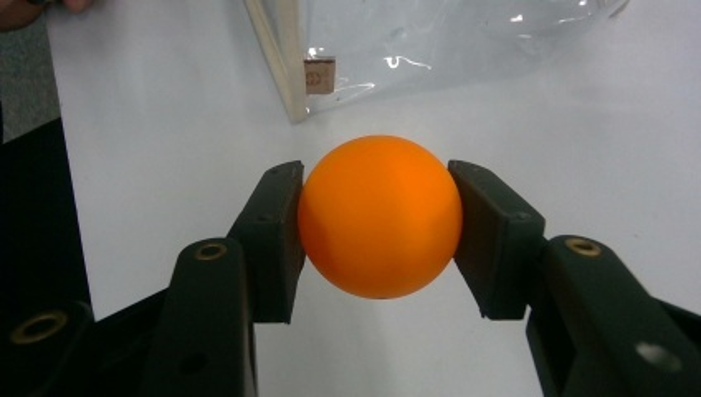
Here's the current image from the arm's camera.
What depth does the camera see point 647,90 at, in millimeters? Estimated at 237 mm.
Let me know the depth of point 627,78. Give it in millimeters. Roughly 239 mm.
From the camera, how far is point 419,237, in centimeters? Somewhere near 9 cm.
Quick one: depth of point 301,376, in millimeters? Somewhere near 219 mm.
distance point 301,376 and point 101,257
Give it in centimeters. 15 cm
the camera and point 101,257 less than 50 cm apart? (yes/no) yes
